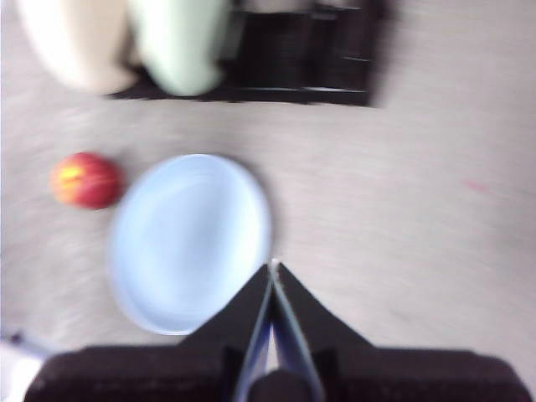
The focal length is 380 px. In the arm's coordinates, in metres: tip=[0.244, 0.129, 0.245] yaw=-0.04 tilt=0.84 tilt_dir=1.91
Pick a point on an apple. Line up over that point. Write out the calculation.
Apple: at (86, 180)
Spot straight below the gripper: (373, 326)
Error right in the picture ≈ -0.308 m
Error up in the picture ≈ 0.164 m
Picture right, in the arm's axes = (cos(yaw), sin(yaw)) = (cos(-0.04), sin(-0.04)) = (0.999, -0.040)
Picture up, in the arm's axes = (-sin(yaw), cos(yaw)) = (0.040, 0.999)
Move = error right × picture right + error up × picture up = -0.308 × (0.999, -0.040) + 0.164 × (0.040, 0.999) = (-0.301, 0.176) m
Goal = tip + move = (0.244, 0.129) + (-0.301, 0.176) = (-0.057, 0.305) m
Distance to move = √((-0.301)² + 0.176²) = 0.349 m
Already lined up (within 0.02 m)? 0.349 ≥ 0.02, so no
